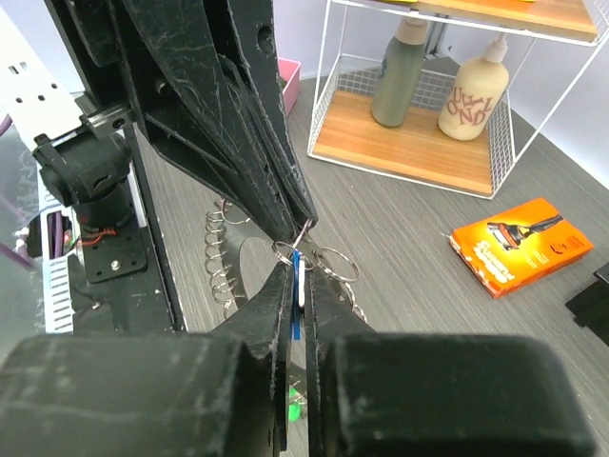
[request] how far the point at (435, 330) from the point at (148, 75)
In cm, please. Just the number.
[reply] 41.4
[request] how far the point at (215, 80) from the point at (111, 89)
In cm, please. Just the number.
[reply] 5.9
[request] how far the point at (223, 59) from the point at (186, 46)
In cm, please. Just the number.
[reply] 1.9
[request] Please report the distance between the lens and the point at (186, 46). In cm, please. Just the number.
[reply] 11.4
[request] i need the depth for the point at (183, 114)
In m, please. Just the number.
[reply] 0.155
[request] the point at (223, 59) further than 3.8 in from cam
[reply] yep
